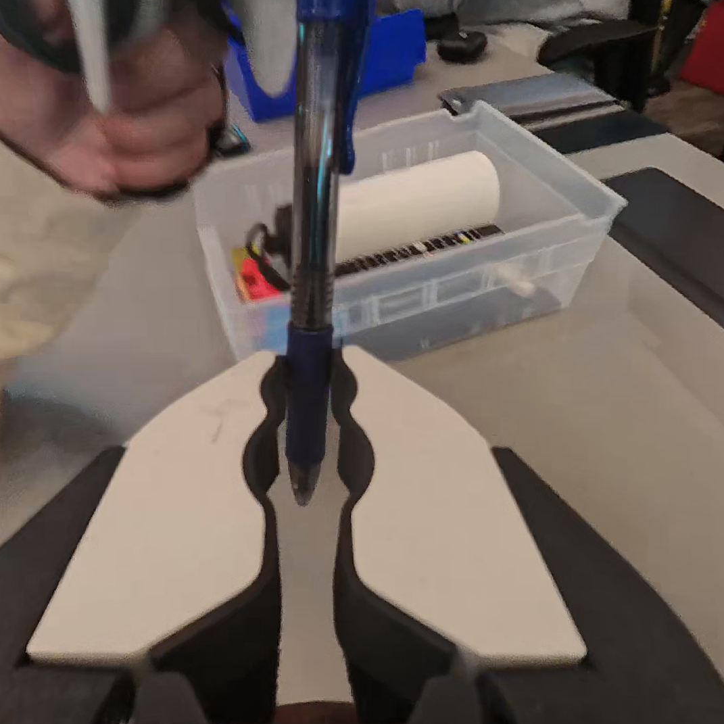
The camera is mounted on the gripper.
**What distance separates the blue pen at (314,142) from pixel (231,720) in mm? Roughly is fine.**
approx. 287 mm

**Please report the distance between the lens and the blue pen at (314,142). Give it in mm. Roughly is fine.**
approx. 111 mm

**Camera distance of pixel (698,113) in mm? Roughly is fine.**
approx. 2277 mm

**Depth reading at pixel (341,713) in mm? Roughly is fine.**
approx. 270 mm

